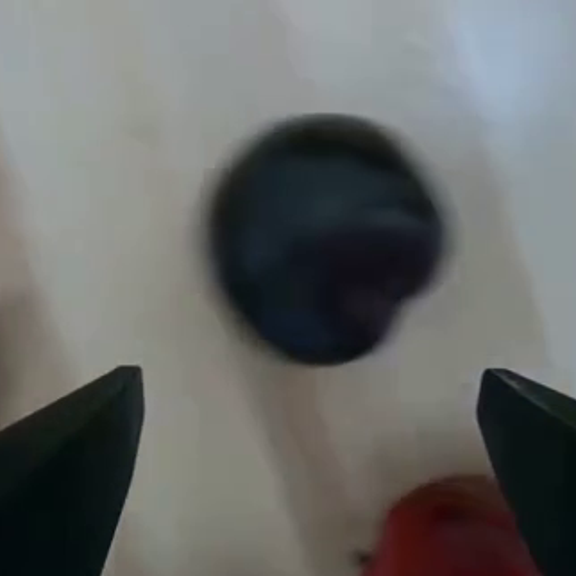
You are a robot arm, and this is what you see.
Query: In the actual world, the red fruit seen at (455, 541) is how far from the dark fruit seen at (331, 237)?
Result: Around 3.1 inches, point to point.
Query: Not the length, the width: how wide is the dark fruit seen at (331, 237)?
Result: About 2.1 inches.
Query: Could you estimate how far the red fruit seen at (455, 541) is from the camera?
Result: 5.4 inches or so.
Query: Tell me how far into the scene the dark fruit seen at (331, 237) sits, measured from the camera.
Result: 4.8 inches from the camera.
